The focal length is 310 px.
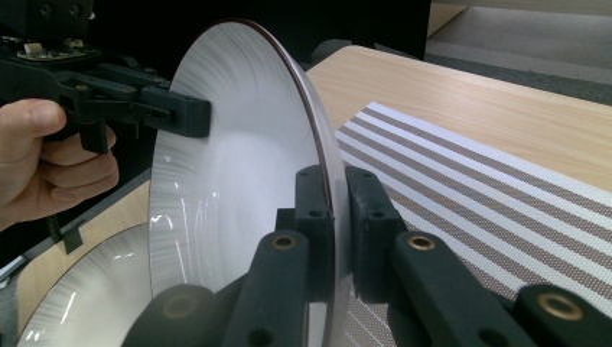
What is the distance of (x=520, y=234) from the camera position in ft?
0.854

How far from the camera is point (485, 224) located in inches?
10.77

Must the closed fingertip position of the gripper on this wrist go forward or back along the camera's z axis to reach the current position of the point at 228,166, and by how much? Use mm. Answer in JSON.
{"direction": "forward", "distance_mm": 68}

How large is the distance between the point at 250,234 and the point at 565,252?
24.4 cm

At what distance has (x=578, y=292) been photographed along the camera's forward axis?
0.222 m

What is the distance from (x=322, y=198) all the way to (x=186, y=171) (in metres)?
0.140

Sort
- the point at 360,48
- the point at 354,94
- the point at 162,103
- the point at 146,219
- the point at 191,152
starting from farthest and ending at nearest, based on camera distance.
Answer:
the point at 360,48 → the point at 354,94 → the point at 146,219 → the point at 191,152 → the point at 162,103

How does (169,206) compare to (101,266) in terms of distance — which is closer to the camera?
(169,206)

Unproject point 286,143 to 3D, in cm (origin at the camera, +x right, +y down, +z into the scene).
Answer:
(-0.9, -1.3, 14.9)

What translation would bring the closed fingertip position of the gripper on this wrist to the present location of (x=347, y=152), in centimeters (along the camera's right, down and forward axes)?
(4.2, -3.1, 26.9)

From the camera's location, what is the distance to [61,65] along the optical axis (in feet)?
0.614

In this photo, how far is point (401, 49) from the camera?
1.457 meters

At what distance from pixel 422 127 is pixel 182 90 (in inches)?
11.22

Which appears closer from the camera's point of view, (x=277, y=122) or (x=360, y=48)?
(x=277, y=122)

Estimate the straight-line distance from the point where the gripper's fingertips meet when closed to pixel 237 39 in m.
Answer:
0.083

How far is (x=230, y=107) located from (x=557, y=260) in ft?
0.873

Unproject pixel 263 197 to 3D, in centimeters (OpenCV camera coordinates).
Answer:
(-2.2, 1.3, 16.6)

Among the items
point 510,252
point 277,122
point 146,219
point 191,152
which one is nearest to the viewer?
point 277,122

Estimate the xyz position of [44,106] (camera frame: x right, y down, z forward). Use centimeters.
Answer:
(-13.7, -3.4, 16.2)

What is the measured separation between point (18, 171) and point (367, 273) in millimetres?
238

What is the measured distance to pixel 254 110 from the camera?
0.161 m

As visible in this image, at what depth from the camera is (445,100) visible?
15.68 inches

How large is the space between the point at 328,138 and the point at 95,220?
0.442m

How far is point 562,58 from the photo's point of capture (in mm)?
1380

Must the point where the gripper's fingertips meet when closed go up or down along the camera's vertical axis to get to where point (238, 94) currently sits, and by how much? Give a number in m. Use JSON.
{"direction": "up", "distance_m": 0.047}

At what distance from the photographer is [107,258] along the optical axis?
1.064ft

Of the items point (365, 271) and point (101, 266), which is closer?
point (365, 271)
